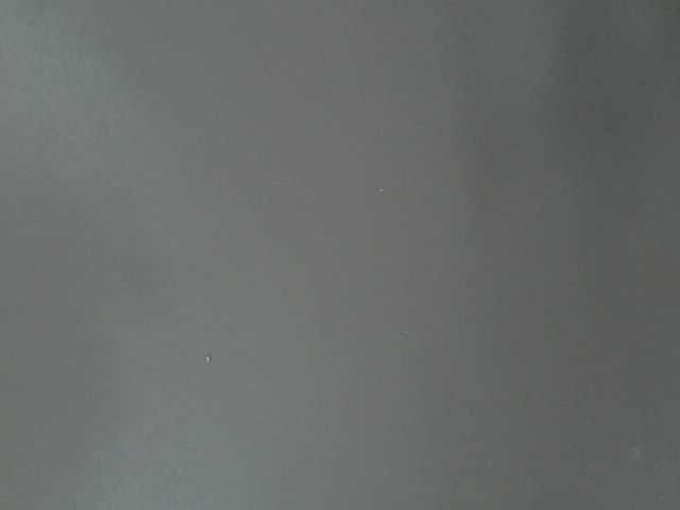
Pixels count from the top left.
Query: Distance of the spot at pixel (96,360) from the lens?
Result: 32.9 centimetres.
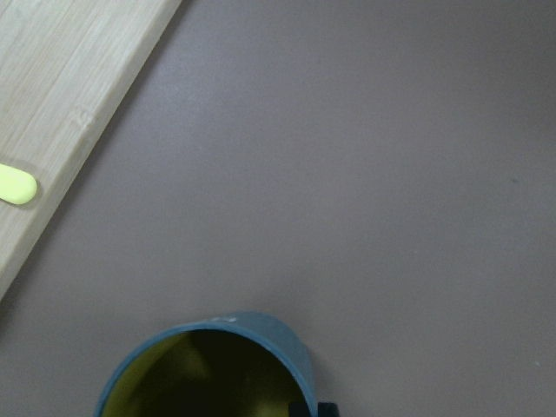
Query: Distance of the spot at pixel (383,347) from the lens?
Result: 25.5 centimetres.
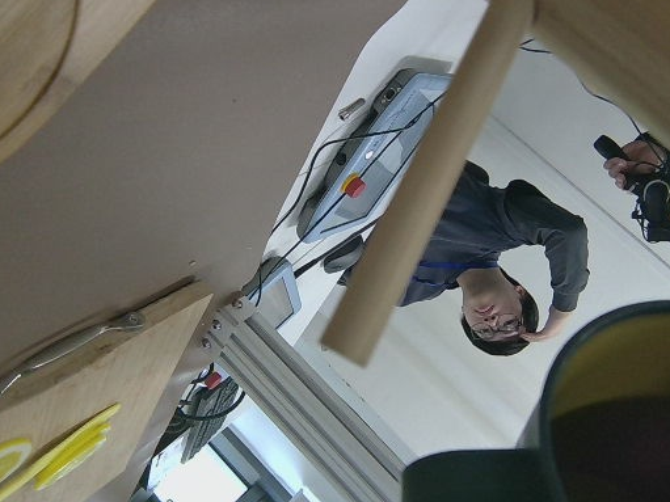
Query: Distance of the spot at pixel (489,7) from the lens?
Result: 11.9 centimetres.
